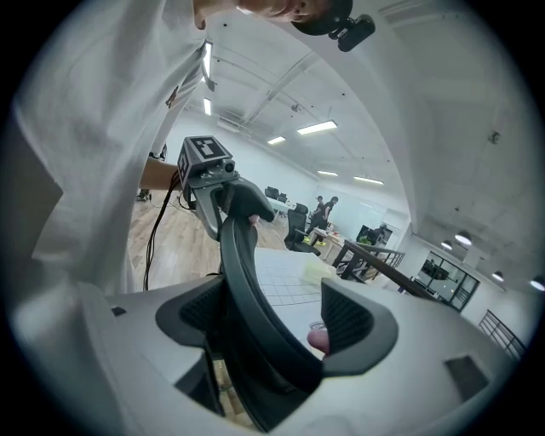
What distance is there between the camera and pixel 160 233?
4.810 ft

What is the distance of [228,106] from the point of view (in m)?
3.460

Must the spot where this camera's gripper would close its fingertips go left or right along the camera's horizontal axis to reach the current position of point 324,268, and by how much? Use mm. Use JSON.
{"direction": "right", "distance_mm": 331}

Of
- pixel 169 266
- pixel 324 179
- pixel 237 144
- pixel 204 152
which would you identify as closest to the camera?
pixel 204 152

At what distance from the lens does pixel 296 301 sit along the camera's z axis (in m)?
0.532

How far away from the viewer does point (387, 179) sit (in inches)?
155.94

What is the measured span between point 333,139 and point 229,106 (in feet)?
12.068

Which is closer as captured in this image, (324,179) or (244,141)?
(244,141)

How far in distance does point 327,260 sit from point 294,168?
4.447 metres

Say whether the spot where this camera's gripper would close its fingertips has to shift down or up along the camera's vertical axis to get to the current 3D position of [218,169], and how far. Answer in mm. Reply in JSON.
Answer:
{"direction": "up", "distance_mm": 146}

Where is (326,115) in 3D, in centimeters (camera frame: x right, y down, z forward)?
(135.4, -265.4, 271.3)

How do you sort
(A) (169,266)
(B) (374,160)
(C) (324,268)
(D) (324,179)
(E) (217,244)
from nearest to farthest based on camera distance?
(C) (324,268) < (A) (169,266) < (E) (217,244) < (B) (374,160) < (D) (324,179)

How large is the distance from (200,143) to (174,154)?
556.4 centimetres

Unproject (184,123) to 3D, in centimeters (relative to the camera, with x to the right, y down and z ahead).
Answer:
(-342.7, -358.7, 366.5)

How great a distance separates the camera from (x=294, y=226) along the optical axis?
2101mm

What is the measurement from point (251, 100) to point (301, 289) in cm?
440.5

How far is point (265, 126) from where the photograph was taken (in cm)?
461.2

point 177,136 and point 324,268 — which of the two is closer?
point 324,268

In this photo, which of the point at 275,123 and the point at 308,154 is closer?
the point at 275,123

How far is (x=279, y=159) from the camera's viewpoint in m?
5.493

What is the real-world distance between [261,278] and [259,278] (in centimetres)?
1.3

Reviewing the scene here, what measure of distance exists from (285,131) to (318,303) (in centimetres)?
549.3

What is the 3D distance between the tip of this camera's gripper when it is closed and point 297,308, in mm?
533

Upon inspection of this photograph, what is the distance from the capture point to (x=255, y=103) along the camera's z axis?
3.014 m

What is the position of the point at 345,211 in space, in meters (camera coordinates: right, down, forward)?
(2.941, -0.234, 4.972)

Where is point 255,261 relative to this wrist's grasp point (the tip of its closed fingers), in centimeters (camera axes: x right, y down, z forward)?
(-9.9, 20.2, 60.3)

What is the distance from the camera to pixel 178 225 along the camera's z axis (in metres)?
1.871
